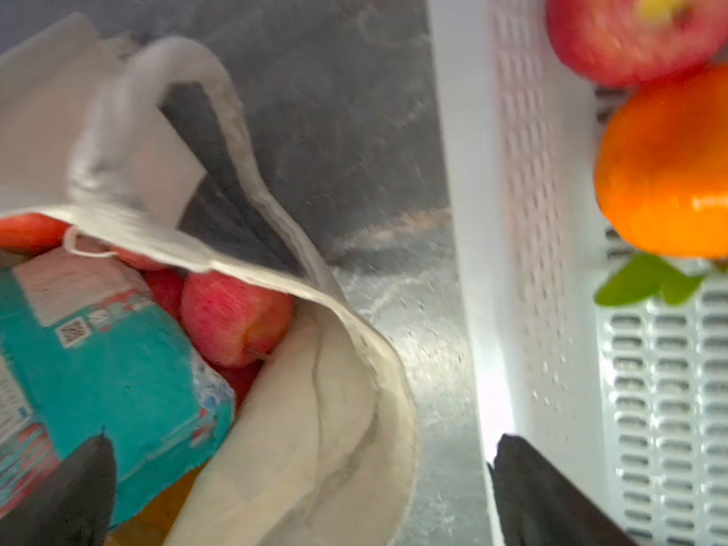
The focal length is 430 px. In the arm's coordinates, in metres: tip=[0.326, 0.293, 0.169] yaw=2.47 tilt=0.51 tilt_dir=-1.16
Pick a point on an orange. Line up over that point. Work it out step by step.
Orange: pixel (719, 156)
Spot straight below the gripper: (426, 251)
Offset right in the picture ≈ 0.090 m
Offset up in the picture ≈ 0.057 m
Picture right, in the arm's axes = (cos(yaw), sin(yaw)) = (cos(2.47), sin(2.47)) = (-0.783, 0.622)
Picture up, in the arm's axes = (-sin(yaw), cos(yaw)) = (-0.622, -0.783)
Move = offset right × picture right + offset up × picture up = 0.090 × (-0.783, 0.622) + 0.057 × (-0.622, -0.783) = (-0.106, 0.011) m
New position = tip + move = (0.326, 0.293) + (-0.106, 0.011) = (0.220, 0.304) m
Length of the move = √((-0.106)² + 0.011²) = 0.107 m
Lined up to begin with (within 0.02 m)? 0.107 ≥ 0.02, so no
